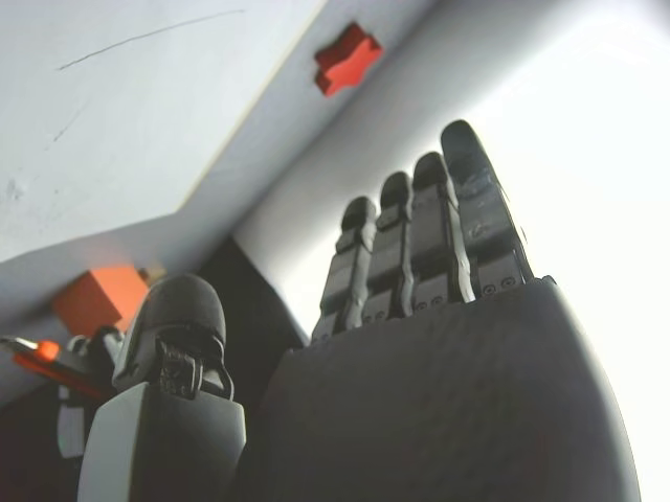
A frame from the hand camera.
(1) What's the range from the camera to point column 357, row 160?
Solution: 40.3 centimetres
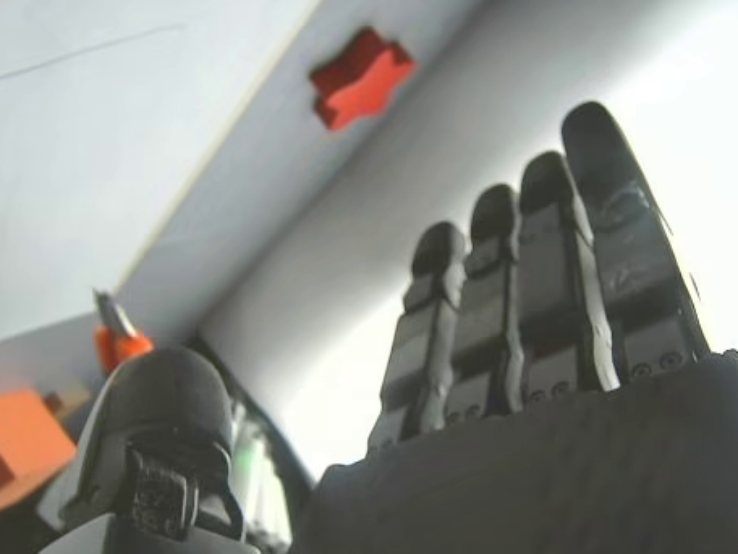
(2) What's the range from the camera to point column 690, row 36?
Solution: 30.5 centimetres
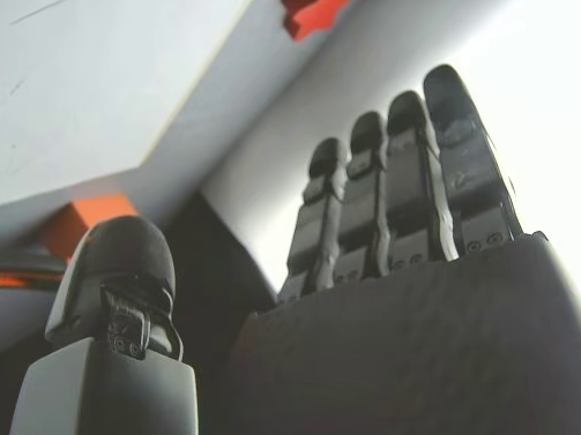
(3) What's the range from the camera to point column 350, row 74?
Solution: 38.9 centimetres
